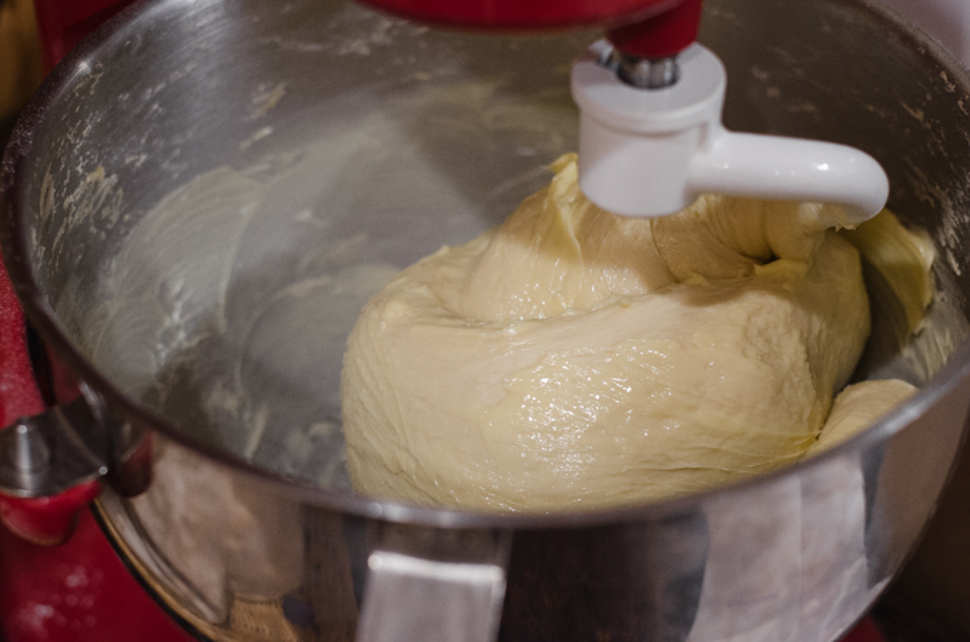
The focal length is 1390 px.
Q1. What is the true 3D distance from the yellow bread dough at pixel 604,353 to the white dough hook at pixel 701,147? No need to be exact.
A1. roughly 9 cm

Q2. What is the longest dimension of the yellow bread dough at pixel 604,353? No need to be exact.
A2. roughly 16 cm

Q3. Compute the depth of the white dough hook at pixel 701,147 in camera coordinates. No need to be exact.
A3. roughly 32 cm

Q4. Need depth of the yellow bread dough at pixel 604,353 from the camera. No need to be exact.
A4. roughly 40 cm

